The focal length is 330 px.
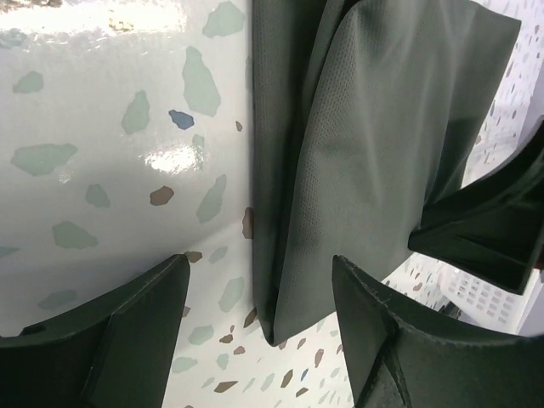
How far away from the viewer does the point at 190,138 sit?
0.447 ft

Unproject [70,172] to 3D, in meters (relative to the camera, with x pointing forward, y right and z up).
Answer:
(0.109, -0.069, 0.012)

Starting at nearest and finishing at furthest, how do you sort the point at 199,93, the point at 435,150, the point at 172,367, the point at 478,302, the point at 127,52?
the point at 127,52, the point at 199,93, the point at 172,367, the point at 435,150, the point at 478,302

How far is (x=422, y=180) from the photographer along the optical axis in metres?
0.252

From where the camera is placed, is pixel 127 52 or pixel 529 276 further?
pixel 529 276

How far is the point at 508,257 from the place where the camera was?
221 millimetres

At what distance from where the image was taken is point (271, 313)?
19.9 centimetres

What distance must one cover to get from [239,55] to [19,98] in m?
0.081

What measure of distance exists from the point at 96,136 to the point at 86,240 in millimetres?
38

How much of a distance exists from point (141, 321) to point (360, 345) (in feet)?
0.216

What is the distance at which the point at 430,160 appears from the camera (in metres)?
0.256

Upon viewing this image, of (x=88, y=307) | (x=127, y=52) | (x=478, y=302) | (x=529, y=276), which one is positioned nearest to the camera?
(x=88, y=307)

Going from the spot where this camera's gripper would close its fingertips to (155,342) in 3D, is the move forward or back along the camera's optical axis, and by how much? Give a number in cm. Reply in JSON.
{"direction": "back", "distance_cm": 4.2}

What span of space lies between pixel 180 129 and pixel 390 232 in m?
0.169

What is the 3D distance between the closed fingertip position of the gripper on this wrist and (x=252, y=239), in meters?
0.034

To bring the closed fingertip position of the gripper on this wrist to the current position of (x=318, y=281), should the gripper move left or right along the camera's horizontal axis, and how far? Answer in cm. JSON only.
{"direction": "right", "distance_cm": 3.2}

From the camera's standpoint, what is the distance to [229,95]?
14.2cm

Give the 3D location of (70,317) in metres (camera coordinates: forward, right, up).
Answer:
(0.080, -0.051, -0.027)

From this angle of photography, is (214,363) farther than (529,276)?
No

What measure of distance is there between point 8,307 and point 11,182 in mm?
43

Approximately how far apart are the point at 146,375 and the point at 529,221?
0.227 m

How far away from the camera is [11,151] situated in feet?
0.317

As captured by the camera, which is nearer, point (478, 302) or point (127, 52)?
point (127, 52)

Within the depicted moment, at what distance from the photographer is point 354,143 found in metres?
0.174

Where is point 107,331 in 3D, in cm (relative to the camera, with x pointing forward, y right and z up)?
(7.6, -3.9, -2.9)

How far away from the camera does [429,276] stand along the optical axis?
44.8cm

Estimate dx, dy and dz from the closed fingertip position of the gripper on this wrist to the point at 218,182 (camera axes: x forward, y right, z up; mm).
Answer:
(5, -19, 36)
